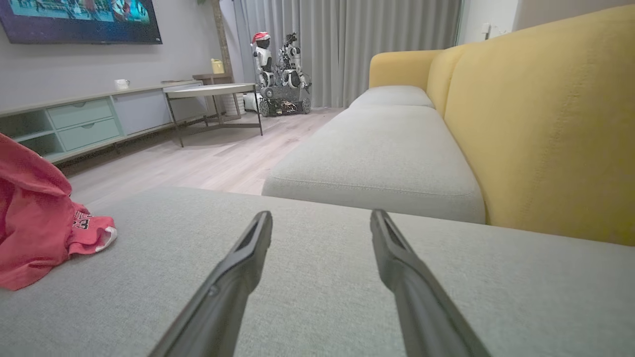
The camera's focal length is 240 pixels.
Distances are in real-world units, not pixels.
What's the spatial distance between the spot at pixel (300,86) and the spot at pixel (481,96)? Roughly 291.0 cm in a straight line.
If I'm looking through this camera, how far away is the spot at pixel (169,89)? The depth is 219.1 cm.
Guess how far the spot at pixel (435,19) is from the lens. 283.3 cm or so.
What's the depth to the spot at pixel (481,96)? Around 71.8 cm.
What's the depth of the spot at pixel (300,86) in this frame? It's roughly 326.8 cm from the lens.
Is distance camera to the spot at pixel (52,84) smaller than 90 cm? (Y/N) N.
